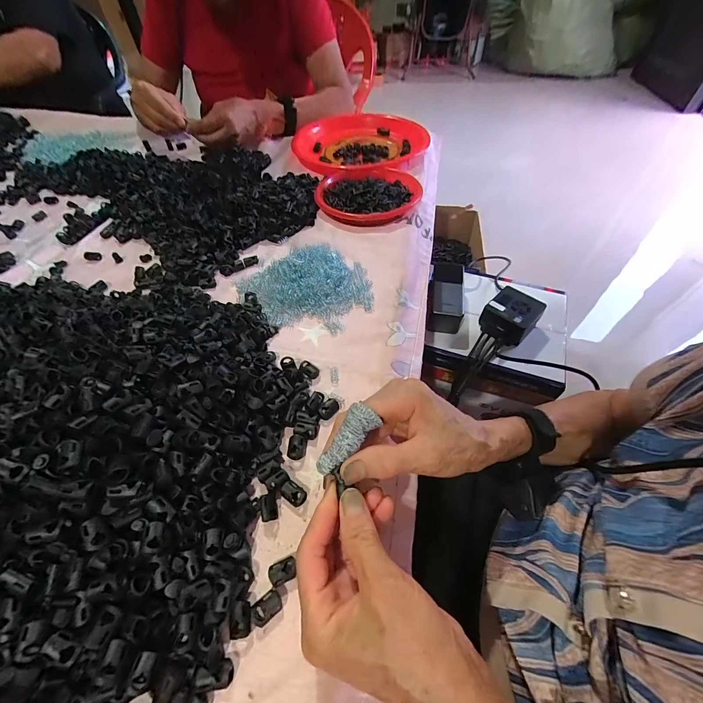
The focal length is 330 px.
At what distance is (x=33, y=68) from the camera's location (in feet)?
2.870

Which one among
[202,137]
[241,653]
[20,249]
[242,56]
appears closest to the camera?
[241,653]

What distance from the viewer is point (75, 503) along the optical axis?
20.8cm

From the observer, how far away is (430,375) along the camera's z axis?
0.607 m

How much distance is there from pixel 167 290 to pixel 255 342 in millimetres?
158

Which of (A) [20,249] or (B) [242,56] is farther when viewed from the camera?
(B) [242,56]

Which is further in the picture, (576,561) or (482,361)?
(482,361)

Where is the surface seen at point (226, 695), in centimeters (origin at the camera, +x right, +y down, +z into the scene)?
(-7.6, 20.9, 20.2)

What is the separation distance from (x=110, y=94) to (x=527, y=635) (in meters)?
1.596

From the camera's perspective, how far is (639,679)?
18.1 centimetres

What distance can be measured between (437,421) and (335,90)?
0.798m

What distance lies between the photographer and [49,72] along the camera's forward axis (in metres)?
0.896

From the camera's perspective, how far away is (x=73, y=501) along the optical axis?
208 mm

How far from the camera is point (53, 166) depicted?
0.625 metres

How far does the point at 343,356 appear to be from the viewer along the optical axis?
1.166 ft

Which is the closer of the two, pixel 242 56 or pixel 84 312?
pixel 84 312

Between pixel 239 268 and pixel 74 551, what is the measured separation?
0.340m

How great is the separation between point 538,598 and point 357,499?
0.151 meters

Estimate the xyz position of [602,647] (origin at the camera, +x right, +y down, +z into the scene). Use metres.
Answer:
(0.157, 0.186, 0.209)

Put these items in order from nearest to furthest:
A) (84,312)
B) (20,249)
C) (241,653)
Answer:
(241,653) < (84,312) < (20,249)

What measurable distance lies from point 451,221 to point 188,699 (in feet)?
4.219

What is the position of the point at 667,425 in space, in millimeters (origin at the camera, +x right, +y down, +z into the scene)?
(241, 57, 253)

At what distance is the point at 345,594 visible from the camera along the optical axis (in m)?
0.206
